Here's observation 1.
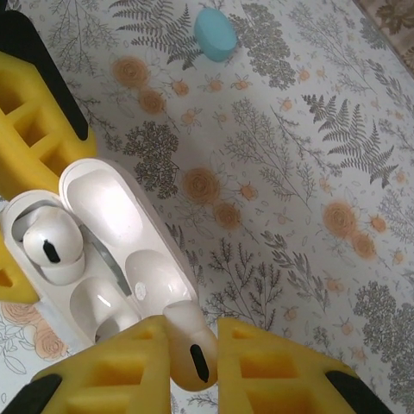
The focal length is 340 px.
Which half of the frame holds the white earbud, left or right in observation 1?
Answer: left
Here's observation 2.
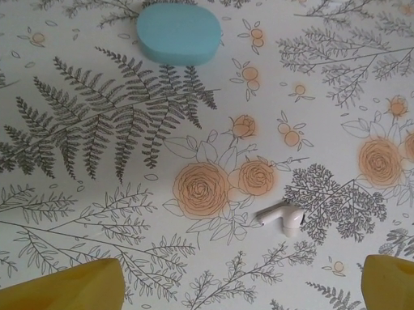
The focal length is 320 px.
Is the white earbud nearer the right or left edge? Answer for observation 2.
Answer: right
